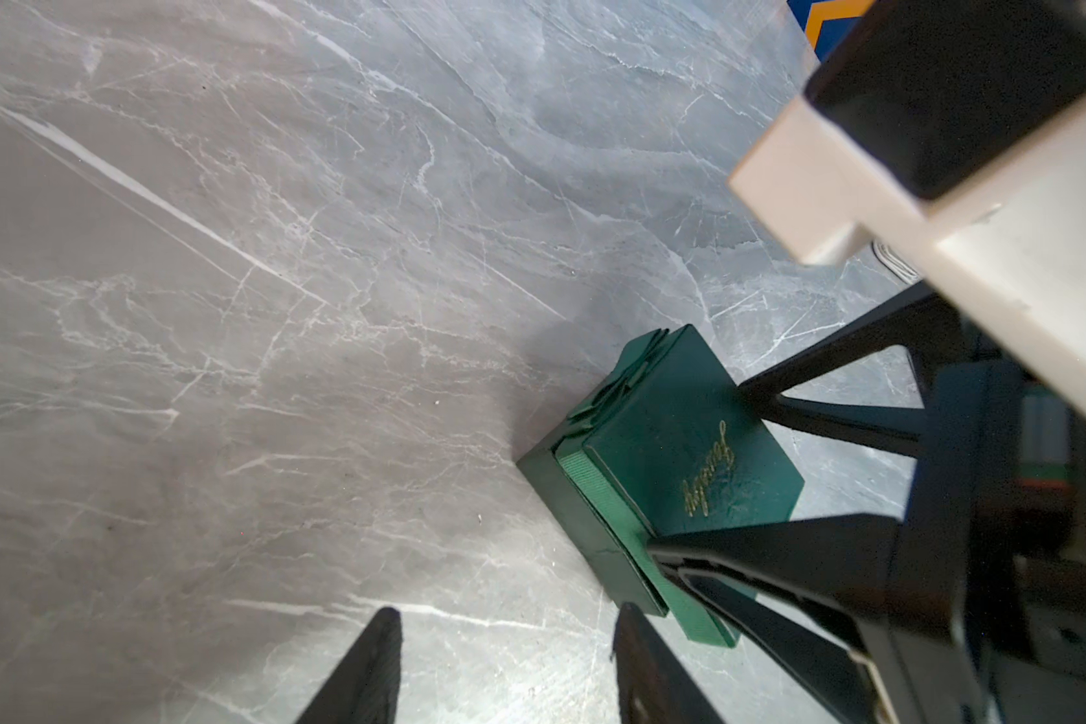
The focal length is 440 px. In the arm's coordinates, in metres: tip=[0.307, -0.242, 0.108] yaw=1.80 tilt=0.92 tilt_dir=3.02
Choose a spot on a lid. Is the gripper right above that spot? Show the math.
Lid: at (677, 444)
Where the gripper would land: (416, 599)
Error right in the picture ≈ 0.082 m
Error up in the picture ≈ 0.052 m
Picture right, in the arm's axes = (cos(yaw), sin(yaw)) = (cos(1.80), sin(1.80)) = (-0.227, 0.974)
Picture up, in the arm's axes = (-sin(yaw), cos(yaw)) = (-0.974, -0.227)
Move = error right × picture right + error up × picture up = 0.082 × (-0.227, 0.974) + 0.052 × (-0.974, -0.227) = (-0.069, 0.068) m
Goal = tip + move = (0.307, -0.242) + (-0.069, 0.068) = (0.238, -0.174) m
Length of the move = √((-0.069)² + 0.068²) = 0.097 m
Lined up (within 0.02 m)? 0.097 ≥ 0.02, so no
